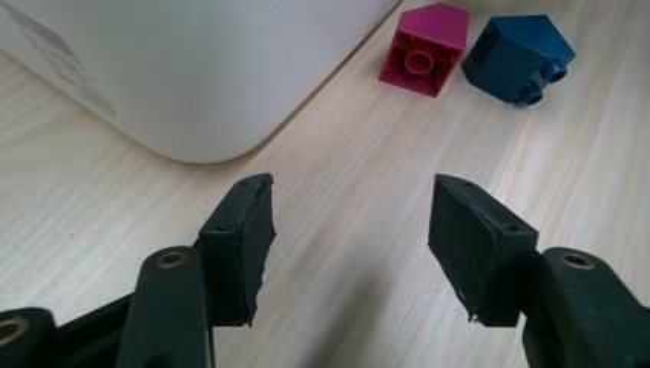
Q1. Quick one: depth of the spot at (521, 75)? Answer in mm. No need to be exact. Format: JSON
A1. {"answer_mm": 165}

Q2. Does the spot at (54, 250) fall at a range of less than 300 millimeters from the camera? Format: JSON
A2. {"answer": true}

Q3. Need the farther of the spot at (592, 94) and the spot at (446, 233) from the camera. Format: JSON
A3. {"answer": "spot at (592, 94)"}

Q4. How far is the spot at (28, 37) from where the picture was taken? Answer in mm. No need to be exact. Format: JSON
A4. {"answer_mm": 96}

